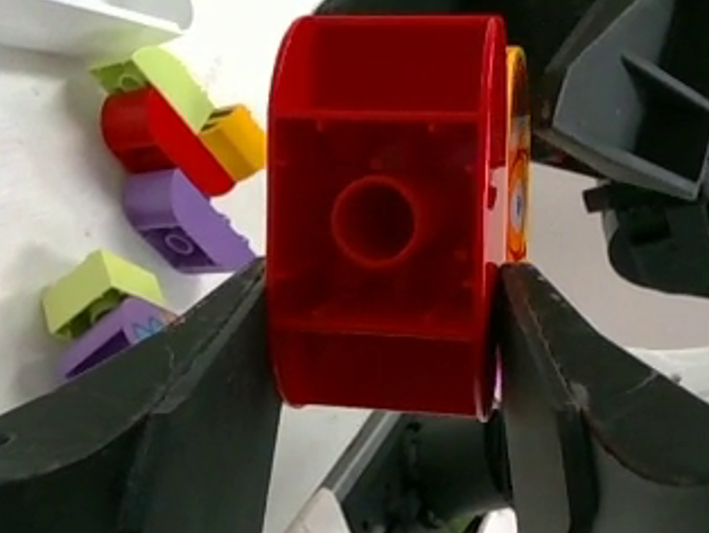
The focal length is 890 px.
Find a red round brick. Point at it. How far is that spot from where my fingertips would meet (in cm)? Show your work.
Where the fingertips would meet: pixel (405, 278), depth ≈ 14.9 cm
Red round brick: pixel (384, 204), depth ≈ 13.5 cm
Forward = object depth - fingertip depth = 13.5 - 14.9 = -1.4 cm
Right of the fingertips ≈ -0.3 cm
Down from the fingertips ≈ -1.3 cm
Distance = √(forward² + right² + down²) = √((-1.4)² + (-0.3)² + (-1.3)²) = 1.9 cm
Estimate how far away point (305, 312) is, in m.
0.133
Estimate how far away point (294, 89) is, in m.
0.137
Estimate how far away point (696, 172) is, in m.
0.232
